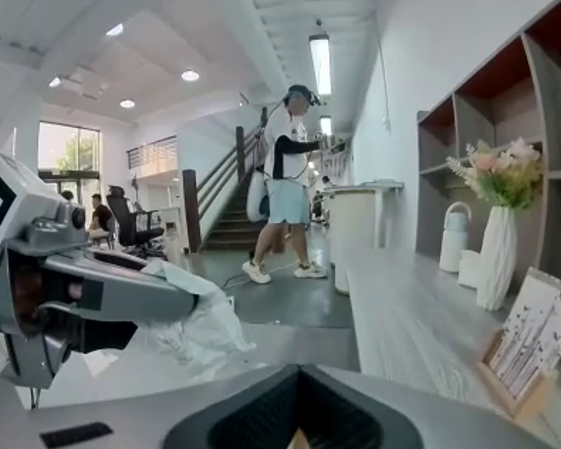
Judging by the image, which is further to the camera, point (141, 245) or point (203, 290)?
point (141, 245)

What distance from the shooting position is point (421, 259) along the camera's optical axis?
2.310ft

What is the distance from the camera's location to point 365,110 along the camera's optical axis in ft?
8.825

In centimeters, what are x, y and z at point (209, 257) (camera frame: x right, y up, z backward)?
(-99.1, -44.4, -291.3)

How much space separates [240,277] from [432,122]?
6.078 feet

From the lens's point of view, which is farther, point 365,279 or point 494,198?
point 365,279

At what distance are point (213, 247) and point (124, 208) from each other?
4.619ft

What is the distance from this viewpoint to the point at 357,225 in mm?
1366

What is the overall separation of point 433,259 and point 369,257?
0.250m

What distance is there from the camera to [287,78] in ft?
9.964

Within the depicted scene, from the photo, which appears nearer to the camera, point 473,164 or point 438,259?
point 473,164

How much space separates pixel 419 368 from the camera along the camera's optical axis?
200mm

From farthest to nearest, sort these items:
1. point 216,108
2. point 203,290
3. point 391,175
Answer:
1. point 216,108
2. point 391,175
3. point 203,290

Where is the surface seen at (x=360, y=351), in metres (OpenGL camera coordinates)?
(0.112, -0.177, -0.256)

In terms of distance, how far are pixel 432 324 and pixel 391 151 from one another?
66.34 inches

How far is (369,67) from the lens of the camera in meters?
2.189

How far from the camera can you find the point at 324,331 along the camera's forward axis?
40.72 inches

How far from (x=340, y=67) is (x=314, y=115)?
1.237m

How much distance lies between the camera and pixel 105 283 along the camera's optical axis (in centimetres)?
10.5

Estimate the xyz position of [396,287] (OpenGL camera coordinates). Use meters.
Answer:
(0.287, -0.149, -0.468)

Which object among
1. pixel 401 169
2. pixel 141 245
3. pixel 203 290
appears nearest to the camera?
pixel 203 290

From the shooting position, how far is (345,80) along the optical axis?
9.697 ft

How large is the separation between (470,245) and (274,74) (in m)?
3.047
